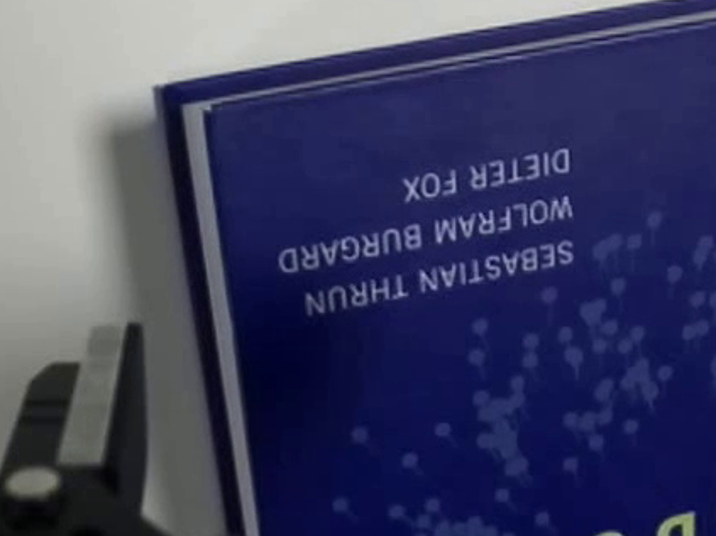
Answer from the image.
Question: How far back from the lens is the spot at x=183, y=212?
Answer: 9.9 in

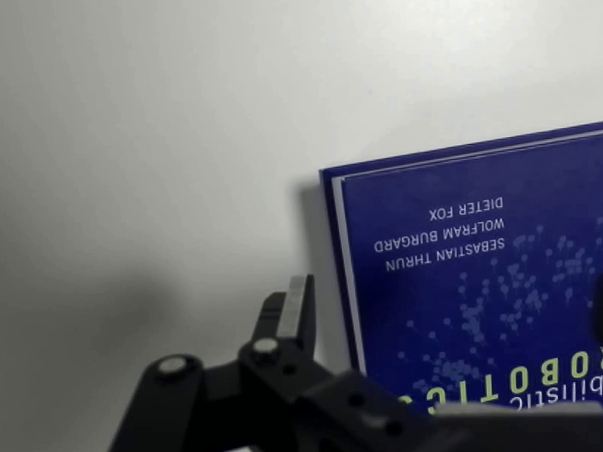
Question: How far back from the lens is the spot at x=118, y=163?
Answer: 9.4 in

